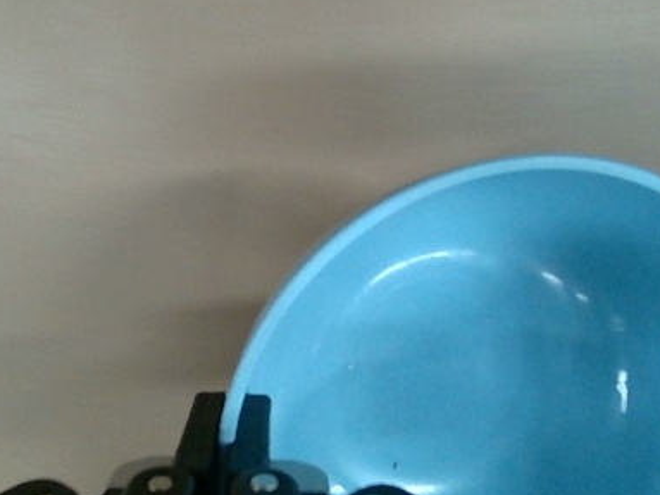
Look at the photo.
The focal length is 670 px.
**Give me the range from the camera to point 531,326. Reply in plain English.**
I'd estimate 7.4 inches.

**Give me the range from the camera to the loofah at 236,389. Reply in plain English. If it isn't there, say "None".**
None

